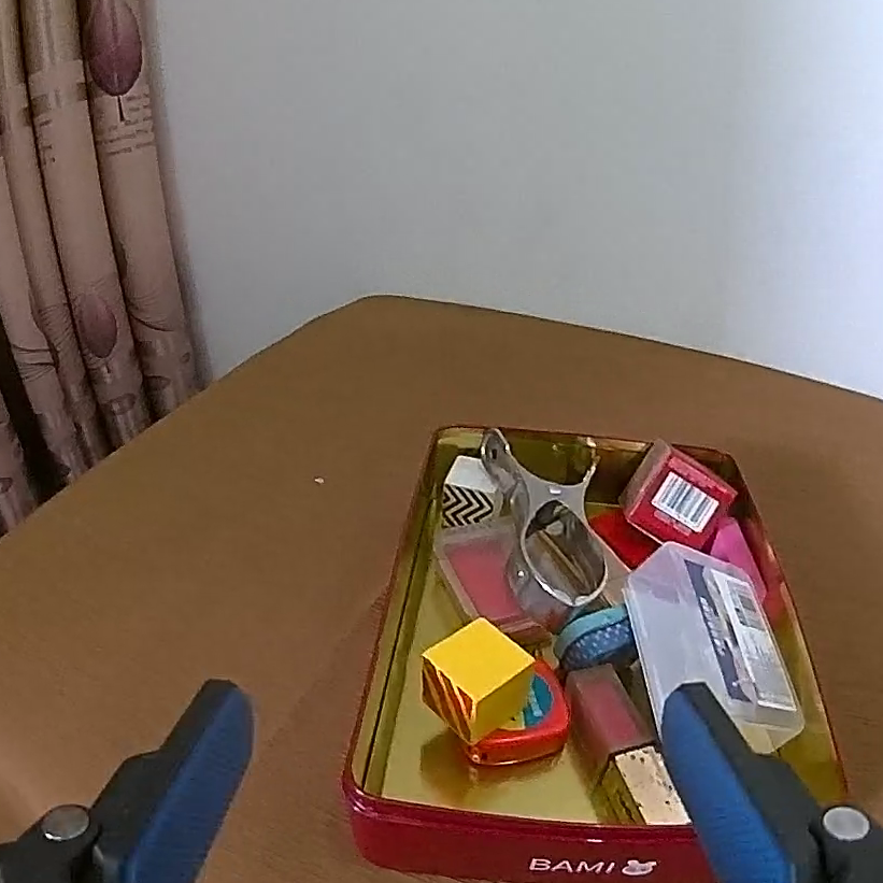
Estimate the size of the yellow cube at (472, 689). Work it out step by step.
True span ≈ 4.2 cm
Edge pixels: (441, 719), (519, 645)
Span in the image = √((519 − 441)² + (719 − 645)²) = 108 px
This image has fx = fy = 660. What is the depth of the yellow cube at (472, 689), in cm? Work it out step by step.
Depth = focal length × true span ÷ span in the image = 660 × 4.2 ÷ 108 = 25.7 cm
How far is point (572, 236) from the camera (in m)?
0.622
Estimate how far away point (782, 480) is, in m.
0.447
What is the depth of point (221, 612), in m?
0.347
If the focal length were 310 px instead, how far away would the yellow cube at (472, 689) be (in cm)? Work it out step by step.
Depth = focal length × true span ÷ span in the image = 310 × 4.2 ÷ 108 = 12.1 cm
